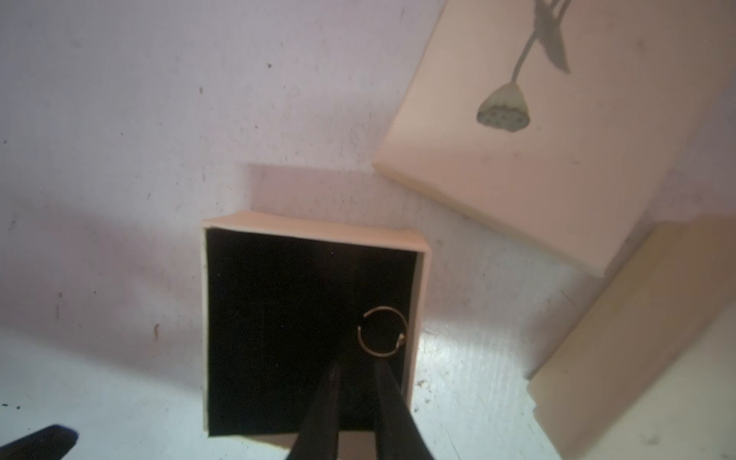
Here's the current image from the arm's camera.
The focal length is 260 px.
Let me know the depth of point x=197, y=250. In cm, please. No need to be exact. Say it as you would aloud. Fourteen centimetres
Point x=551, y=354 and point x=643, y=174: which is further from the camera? Point x=551, y=354
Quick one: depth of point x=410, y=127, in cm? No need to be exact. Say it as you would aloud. Ten centimetres
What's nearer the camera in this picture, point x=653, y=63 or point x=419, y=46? Point x=653, y=63
